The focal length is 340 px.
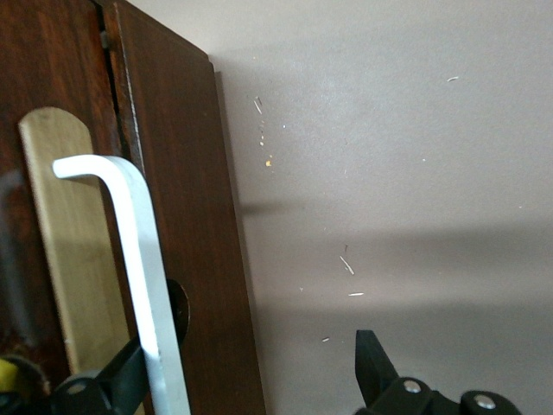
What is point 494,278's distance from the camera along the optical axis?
22.8 centimetres

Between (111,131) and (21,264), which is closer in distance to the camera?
(21,264)

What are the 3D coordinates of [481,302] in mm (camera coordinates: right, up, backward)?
(141, -64, -232)

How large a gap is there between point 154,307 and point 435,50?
0.228 meters

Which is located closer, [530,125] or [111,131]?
[111,131]

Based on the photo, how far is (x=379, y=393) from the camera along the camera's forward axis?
0.111m

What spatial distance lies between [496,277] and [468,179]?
0.229 ft

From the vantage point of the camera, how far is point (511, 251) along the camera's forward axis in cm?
22.2

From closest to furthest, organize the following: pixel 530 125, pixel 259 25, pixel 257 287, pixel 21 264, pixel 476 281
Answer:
pixel 21 264 < pixel 530 125 < pixel 476 281 < pixel 259 25 < pixel 257 287

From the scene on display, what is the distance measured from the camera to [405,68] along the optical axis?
0.227 meters

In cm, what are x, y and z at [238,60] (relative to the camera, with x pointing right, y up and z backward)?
(-3.2, 11.8, -26.1)

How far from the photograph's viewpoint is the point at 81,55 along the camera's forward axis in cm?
14.9

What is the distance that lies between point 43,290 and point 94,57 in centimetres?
10.7

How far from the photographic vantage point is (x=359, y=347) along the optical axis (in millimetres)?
140

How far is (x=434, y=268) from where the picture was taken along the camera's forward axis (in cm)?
23.8

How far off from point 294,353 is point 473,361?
0.134 metres

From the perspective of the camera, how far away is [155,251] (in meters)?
0.127

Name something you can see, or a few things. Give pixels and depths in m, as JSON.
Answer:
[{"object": "white bar handle", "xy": [130, 250], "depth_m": 0.122}]
